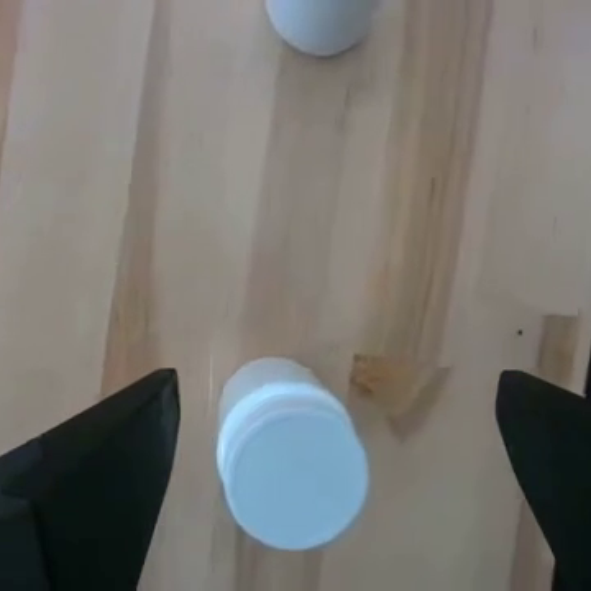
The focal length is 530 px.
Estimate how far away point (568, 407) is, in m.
0.09
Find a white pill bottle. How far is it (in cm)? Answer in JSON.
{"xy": [291, 453], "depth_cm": 13.4}
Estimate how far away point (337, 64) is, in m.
0.20
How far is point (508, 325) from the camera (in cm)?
21.2
